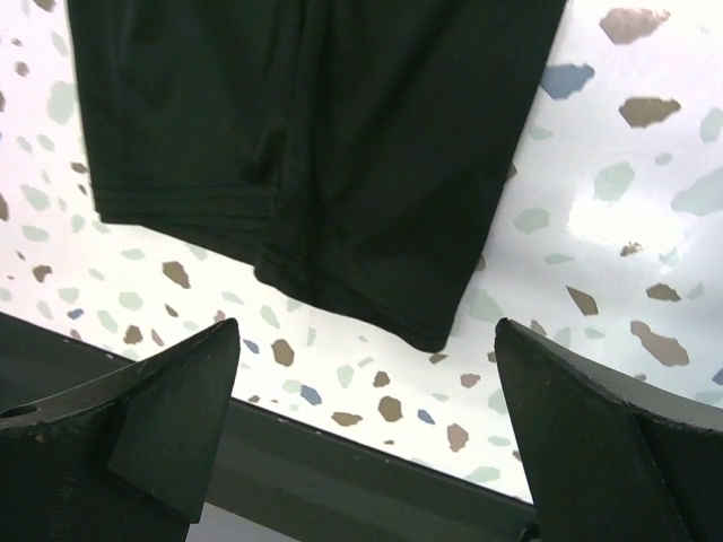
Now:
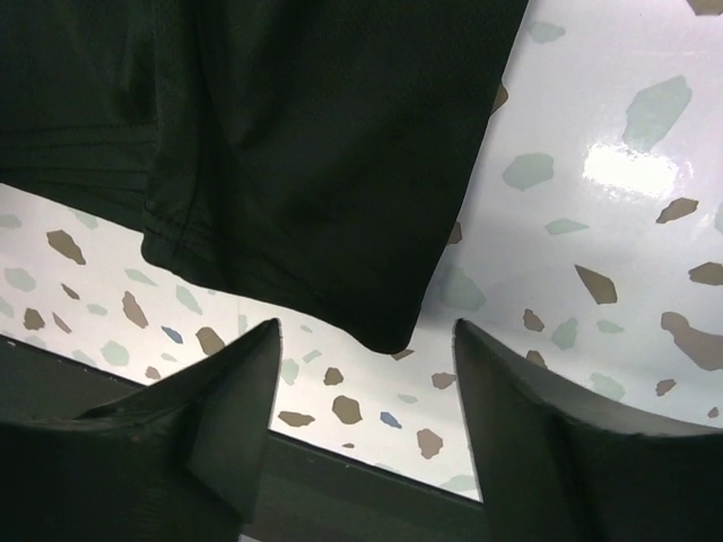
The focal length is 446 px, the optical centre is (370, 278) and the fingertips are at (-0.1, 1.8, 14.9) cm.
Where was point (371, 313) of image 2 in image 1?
[417, 323]
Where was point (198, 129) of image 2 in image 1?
[307, 189]
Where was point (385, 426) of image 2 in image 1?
[421, 422]
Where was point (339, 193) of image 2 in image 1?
[399, 235]
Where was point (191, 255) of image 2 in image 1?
[291, 277]
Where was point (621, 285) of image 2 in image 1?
[600, 301]
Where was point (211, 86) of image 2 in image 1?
[318, 161]
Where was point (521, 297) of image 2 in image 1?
[528, 311]
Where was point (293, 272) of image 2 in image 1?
[360, 292]
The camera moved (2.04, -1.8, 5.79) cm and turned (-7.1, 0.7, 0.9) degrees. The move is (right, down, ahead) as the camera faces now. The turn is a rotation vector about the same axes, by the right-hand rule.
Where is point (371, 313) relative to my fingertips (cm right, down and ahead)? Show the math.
Match in image 1: (417, 323)
Lens distortion: small
Corrected for the turn = (417, 323) rotated by (7.1, -0.7, -0.9) degrees = (412, 267)
Parallax in y = 267 - 313 = -46 px
Pixels from centre = 267 - 278 = -11 px
Depth = (focal length × move down - pixels from centre × move ahead) / parallax = (446 × (-1.8) - (-11) × 5.79) / (-46) = (-802.8 - (-63.69)) / (-46) = -739.11 / (-46) = 16.1 cm
Right of the camera = (x - centre x) × depth / focal length = (371 - 370) × 16.1 / 446 = 0.0 cm
Down from the camera = (y - centre y) × depth / focal length = (313 - 278) × 16.1 / 446 = 1.3 cm
From the fingertips = (right, down, depth) - fingertips = (0.0, 1.3, 16.1) - (-0.1, 1.8, 14.9) = (0.1, -0.5, 1.2) cm
Would closing now pinch that exact spot? maybe
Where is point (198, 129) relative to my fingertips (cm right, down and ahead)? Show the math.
Match in image 1: (307, 189)
Lens distortion: small
Corrected for the turn = (307, 189) rotated by (7.1, -0.7, -0.9) degrees = (297, 131)
Parallax in x = 297 - 198 = 99 px
Pixels from centre = 297 - 370 = -73 px
Depth = (focal length × move right - pixels from centre × move ahead) / parallax = (446 × 2.04 - (-73) × 5.79) / 99 = (909.84 - (-422.67)) / 99 = 1332.51 / 99 = 13.5 cm
Right of the camera = (x - centre x) × depth / focal length = (198 - 370) × 13.5 / 446 = -5.2 cm
Down from the camera = (y - centre y) × depth / focal length = (129 - 278) × 13.5 / 446 = -4.5 cm
From the fingertips = (right, down, depth) - fingertips = (-5.2, -4.5, 13.5) - (-0.1, 1.8, 14.9) = (-5.1, -6.3, -1.4) cm
Would closing now pinch that exact spot? no
